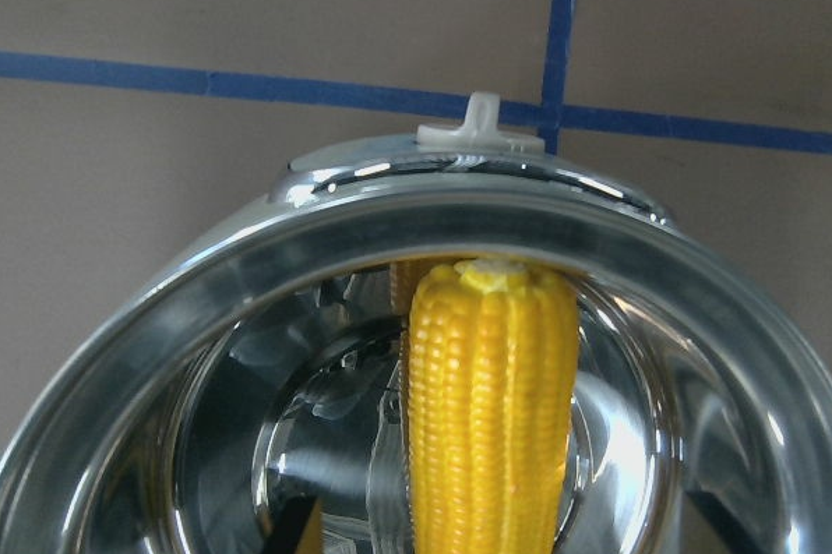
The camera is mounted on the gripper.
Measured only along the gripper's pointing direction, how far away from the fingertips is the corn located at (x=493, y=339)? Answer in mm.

31 mm

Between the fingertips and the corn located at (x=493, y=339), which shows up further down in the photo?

the fingertips

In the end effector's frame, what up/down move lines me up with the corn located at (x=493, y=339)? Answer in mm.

up 38 mm

